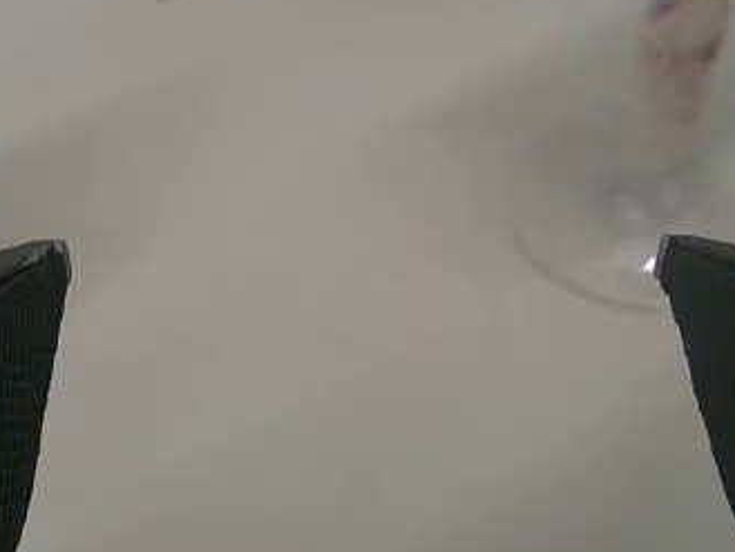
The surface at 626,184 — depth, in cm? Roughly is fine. Around 26 cm.
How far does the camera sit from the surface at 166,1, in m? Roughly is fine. It's 0.34 m away.
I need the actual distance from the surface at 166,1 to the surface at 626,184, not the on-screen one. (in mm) I'd say 191 mm.
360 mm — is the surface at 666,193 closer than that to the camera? yes
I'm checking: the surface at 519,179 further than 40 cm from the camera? no
